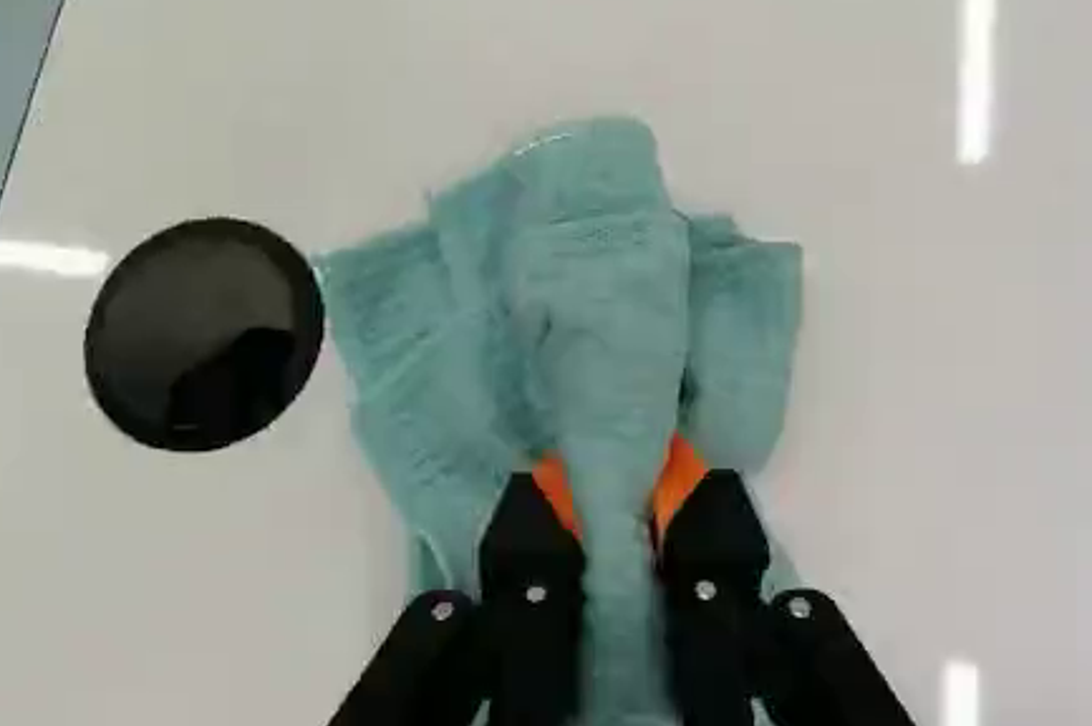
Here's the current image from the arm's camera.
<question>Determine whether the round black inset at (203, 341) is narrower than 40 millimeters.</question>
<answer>No.</answer>
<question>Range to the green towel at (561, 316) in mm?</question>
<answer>Somewhere near 150 millimeters.</answer>
